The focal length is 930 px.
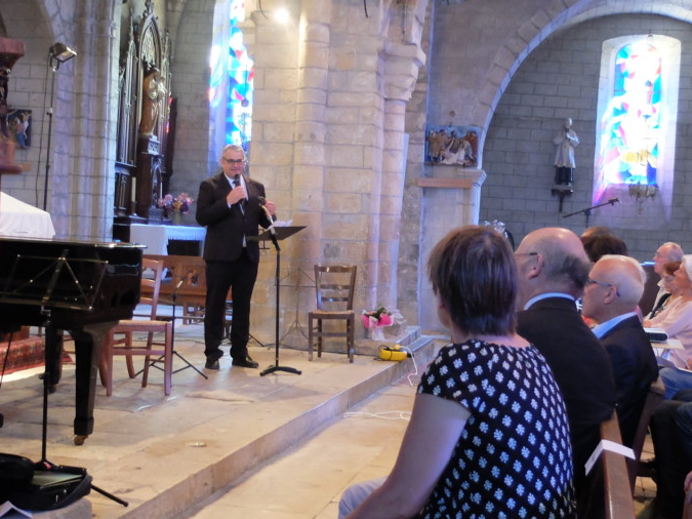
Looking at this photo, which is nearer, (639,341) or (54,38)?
(639,341)

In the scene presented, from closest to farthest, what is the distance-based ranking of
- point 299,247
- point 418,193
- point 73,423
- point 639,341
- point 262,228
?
point 639,341
point 73,423
point 262,228
point 299,247
point 418,193

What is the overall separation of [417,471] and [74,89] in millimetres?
10078

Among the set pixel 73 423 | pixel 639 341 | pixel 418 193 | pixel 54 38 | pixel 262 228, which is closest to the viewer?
pixel 639 341

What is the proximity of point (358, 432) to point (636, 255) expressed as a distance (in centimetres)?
1077

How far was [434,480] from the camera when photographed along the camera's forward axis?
62.8 inches

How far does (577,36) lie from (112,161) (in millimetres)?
8300

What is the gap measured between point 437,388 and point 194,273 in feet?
20.1

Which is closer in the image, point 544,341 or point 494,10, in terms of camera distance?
point 544,341

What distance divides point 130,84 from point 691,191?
911 cm

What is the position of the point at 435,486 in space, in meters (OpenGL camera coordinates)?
(0.16, -0.40, -1.64)

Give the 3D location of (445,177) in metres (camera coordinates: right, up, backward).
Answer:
(1.34, 1.10, -12.46)

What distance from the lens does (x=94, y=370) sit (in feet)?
12.2

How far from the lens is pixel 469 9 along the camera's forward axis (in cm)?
1275

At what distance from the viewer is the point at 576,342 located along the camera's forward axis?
8.03 ft

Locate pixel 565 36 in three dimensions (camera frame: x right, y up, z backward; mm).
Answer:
(3685, 3743, -15413)

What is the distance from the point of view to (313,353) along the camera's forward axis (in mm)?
7624

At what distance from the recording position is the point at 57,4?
34.0 feet

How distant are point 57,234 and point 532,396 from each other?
32.0 feet

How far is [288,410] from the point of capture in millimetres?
5056

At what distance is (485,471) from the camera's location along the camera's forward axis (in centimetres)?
159

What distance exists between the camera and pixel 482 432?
1587 mm
